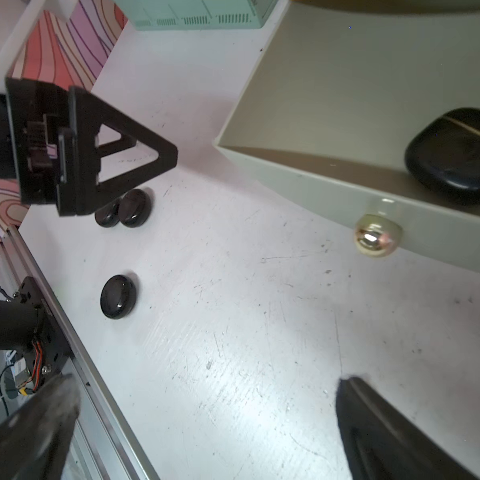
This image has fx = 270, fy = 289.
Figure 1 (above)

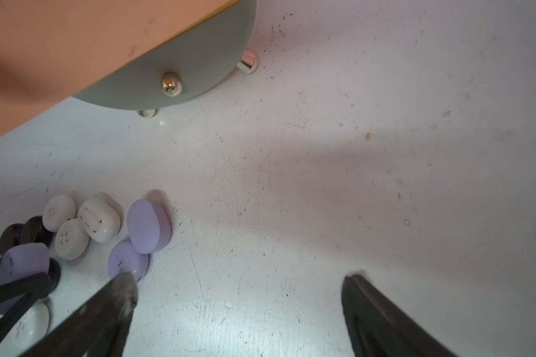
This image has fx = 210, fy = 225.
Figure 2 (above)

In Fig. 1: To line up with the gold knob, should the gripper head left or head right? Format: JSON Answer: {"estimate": "right"}
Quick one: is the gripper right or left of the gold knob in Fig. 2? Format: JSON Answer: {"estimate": "right"}
